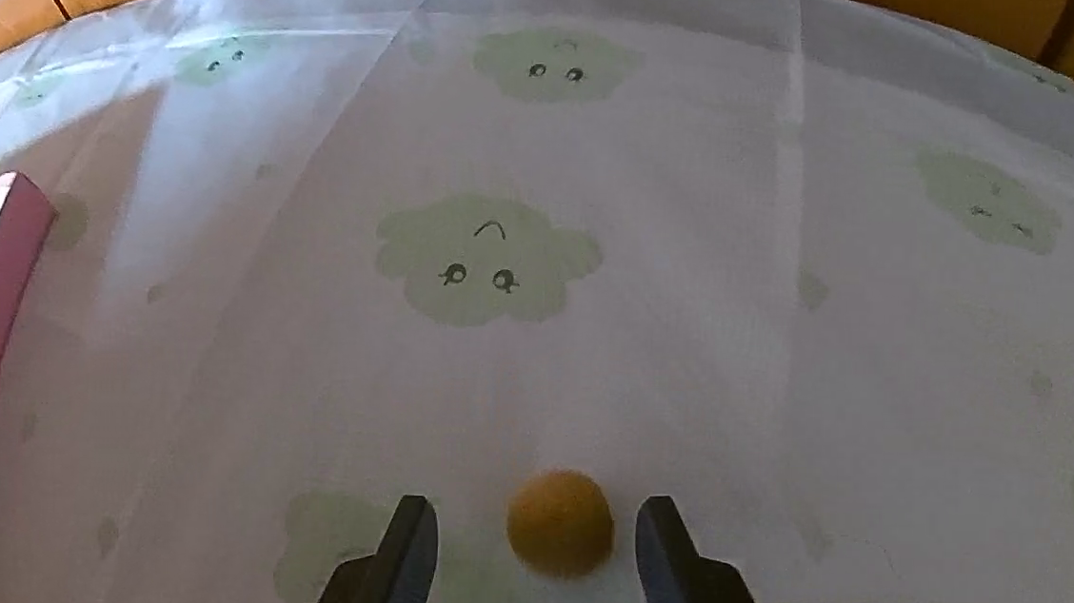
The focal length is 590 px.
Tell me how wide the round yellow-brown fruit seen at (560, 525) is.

2.3 cm

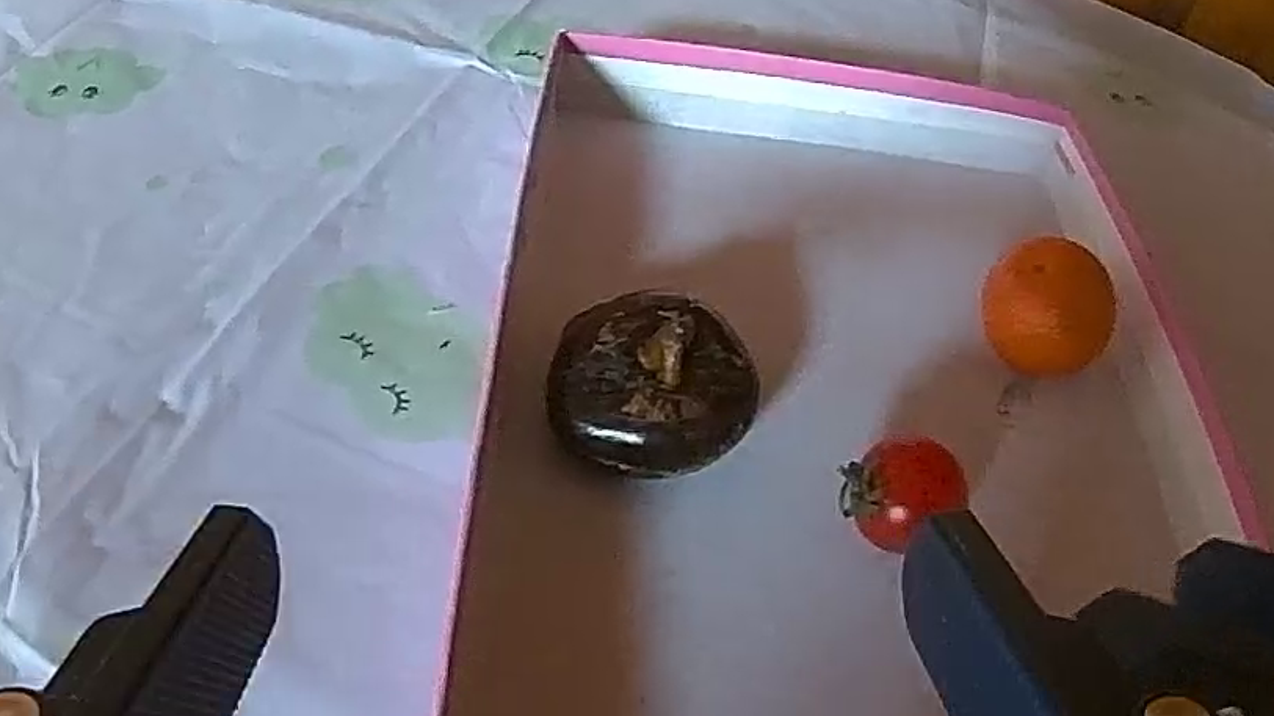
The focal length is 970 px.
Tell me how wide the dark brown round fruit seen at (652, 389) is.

4.8 cm

